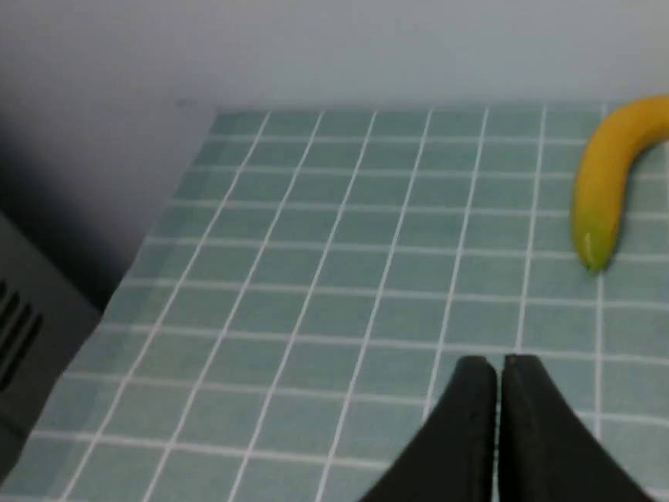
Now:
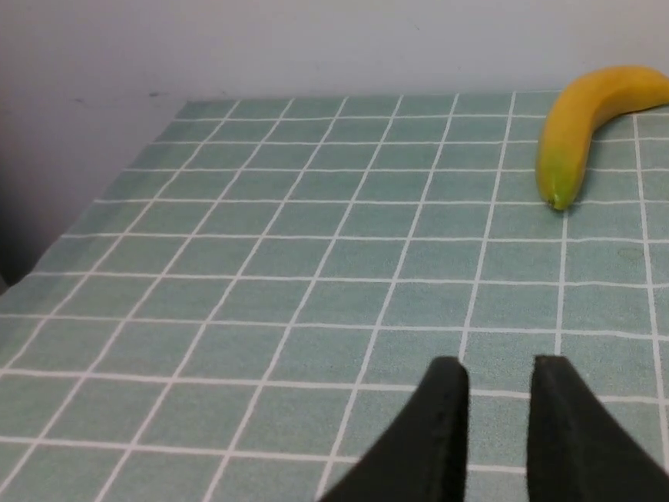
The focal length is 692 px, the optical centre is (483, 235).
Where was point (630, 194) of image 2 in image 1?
[664, 247]
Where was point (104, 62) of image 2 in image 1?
[134, 74]
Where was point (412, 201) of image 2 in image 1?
[450, 249]
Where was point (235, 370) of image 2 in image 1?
[302, 447]
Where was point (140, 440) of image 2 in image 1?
out of view
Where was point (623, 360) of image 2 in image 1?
[658, 450]
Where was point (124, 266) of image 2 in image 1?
[186, 320]
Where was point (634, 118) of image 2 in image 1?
[668, 146]
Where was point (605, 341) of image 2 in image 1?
[642, 427]
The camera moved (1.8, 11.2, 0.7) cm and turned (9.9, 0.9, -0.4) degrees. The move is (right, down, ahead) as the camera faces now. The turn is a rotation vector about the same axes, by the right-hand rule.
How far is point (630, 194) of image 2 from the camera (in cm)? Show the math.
In image 1: (664, 247)
Lens distortion: small
With the camera's turn undone = (664, 247) rotated by (-9.9, -0.9, 0.4) degrees = (655, 369)
Shift in y = 369 - 194 = 175 px
Pixels from centre = 369 - 235 = 134 px
Depth = (focal length · move down - pixels from centre · move ahead) / shift = (692 · 11.2 - 134 · 0.7) / 175 = (7750.4 - 93.8) / 175 = 7656.6 / 175 = 43.8 cm
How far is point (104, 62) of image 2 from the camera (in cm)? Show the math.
In image 1: (134, 74)
Lens distortion: small
With the camera's turn undone = (134, 74) rotated by (-9.9, -0.9, 0.4) degrees = (130, 193)
Shift in y = 193 - 62 = 131 px
Pixels from centre = 193 - 235 = -42 px
Depth = (focal length · move down - pixels from centre · move ahead) / shift = (692 · 11.2 - (-42) · 0.7) / 131 = (7750.4 - (-29.4)) / 131 = 7779.8 / 131 = 59.4 cm
